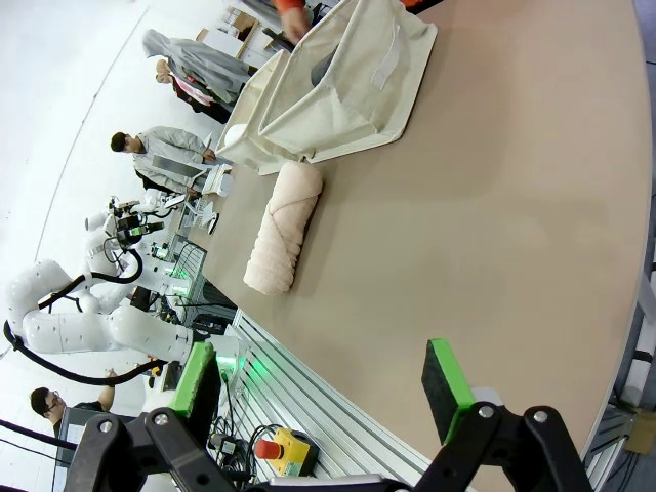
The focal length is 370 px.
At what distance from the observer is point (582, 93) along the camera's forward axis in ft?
0.829

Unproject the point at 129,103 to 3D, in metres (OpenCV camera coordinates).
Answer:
(-2.944, -2.220, 4.640)

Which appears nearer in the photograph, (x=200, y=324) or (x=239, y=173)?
(x=239, y=173)

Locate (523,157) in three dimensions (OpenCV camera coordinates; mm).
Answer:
(175, -87, 297)

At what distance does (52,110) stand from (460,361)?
5872 millimetres

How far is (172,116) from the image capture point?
4994 millimetres

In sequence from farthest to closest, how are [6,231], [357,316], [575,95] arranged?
[6,231] > [357,316] > [575,95]

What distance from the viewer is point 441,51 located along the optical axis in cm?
45.1

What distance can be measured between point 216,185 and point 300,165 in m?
1.905

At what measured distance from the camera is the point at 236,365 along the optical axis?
101.3cm

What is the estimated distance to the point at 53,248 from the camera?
4026mm

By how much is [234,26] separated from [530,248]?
4.610 meters

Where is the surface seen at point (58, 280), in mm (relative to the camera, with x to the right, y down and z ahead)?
(-805, 80, 903)

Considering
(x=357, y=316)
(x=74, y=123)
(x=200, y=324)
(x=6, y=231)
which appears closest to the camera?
(x=357, y=316)

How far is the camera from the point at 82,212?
4278mm

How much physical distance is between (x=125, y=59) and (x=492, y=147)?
6066mm

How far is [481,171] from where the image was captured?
1.102 feet

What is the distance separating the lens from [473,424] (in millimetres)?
91

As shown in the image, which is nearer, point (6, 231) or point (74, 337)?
point (74, 337)

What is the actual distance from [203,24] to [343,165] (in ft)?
17.234

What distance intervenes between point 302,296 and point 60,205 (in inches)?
200.92

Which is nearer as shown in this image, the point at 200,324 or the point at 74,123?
the point at 200,324

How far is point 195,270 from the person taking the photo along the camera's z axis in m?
2.154
